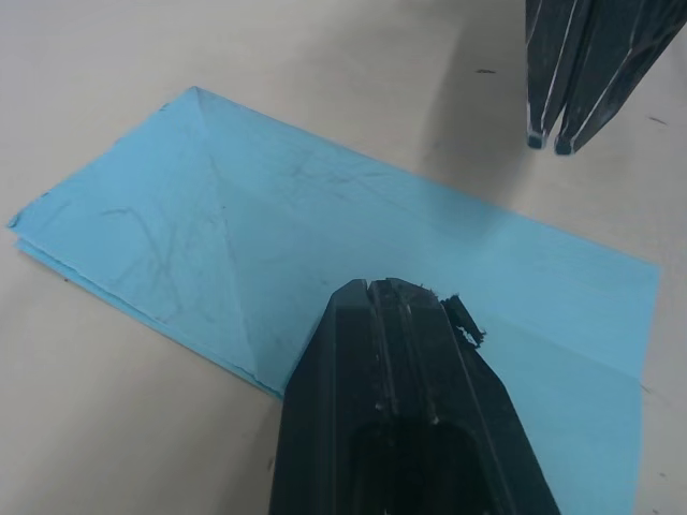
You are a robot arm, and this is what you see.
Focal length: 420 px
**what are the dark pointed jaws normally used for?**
they're gripper fingers, normally used for grasping and moving things.

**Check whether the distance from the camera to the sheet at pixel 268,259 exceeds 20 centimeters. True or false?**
false

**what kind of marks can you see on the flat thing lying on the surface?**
it has crease lines and some faint dark scuffs or scribbles on it.

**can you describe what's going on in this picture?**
a folded light blue sheet, probably paper, is lying on a pale surface. dark gripper fingers reach in from the bottom and the top right, and there are a few small dark specks around.

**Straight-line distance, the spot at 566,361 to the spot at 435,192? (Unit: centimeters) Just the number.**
5.3

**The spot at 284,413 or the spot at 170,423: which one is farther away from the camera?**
spot at 170,423

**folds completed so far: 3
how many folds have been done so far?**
3 folds have been completed so far.

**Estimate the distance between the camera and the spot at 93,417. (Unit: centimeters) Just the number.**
8.7

